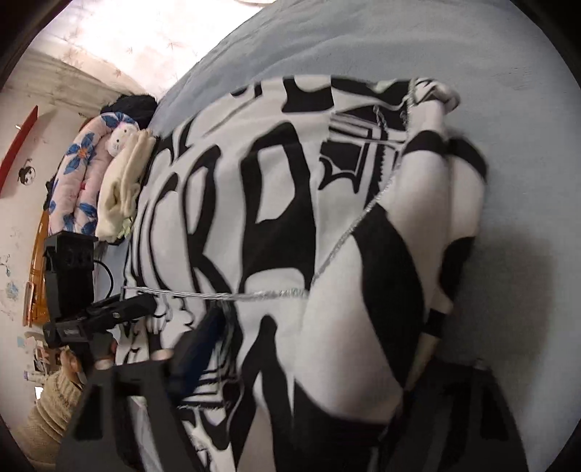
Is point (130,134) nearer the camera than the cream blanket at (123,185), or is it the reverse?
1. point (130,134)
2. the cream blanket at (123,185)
2
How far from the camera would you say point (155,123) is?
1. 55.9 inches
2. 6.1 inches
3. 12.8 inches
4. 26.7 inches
4
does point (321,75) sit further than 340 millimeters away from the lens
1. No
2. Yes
1
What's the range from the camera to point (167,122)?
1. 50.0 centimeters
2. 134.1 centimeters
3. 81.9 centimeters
1
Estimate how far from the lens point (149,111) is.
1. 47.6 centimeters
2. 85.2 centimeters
2
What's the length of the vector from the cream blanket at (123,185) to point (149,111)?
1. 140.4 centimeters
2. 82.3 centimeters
2
